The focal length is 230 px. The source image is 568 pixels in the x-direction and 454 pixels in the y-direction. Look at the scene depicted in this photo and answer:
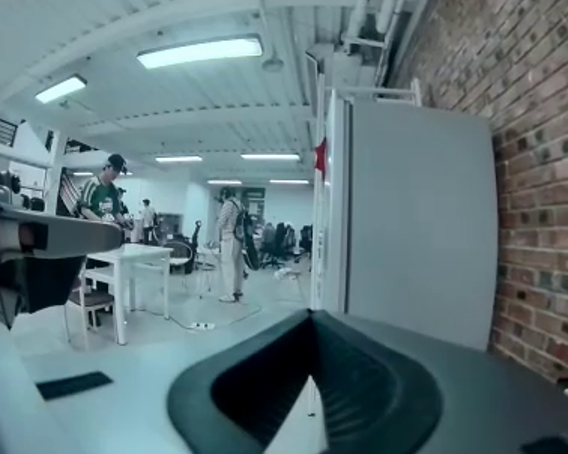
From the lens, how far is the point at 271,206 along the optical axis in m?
4.034

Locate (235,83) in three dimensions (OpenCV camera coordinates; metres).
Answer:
(-0.685, -1.831, 2.588)

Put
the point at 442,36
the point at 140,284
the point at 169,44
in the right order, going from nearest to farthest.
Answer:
1. the point at 442,36
2. the point at 169,44
3. the point at 140,284

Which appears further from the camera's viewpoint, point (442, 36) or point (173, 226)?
point (173, 226)

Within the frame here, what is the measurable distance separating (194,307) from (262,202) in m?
2.023

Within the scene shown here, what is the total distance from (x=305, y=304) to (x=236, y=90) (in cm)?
309.7

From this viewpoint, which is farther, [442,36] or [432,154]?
[442,36]

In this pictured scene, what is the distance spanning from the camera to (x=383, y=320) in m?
0.573

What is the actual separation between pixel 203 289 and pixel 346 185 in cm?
346.6

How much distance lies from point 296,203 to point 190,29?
297.0 cm

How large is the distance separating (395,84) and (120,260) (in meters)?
2.812

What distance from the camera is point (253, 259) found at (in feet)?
10.896

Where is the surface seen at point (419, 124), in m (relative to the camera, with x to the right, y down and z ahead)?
(0.401, -0.303, 0.552)

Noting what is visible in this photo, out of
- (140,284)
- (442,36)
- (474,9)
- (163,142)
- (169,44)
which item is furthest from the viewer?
(163,142)

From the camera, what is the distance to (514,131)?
46.1 centimetres

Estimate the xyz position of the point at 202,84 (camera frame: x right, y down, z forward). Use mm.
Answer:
(-1156, -1855, 2642)

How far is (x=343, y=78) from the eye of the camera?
1.872m

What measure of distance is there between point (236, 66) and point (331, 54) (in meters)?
1.186

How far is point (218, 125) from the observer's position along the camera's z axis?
3.526 meters

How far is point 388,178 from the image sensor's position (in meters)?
0.567

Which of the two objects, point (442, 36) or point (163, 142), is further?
point (163, 142)

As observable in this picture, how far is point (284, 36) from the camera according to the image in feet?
5.714

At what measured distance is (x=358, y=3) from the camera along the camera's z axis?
37.93 inches
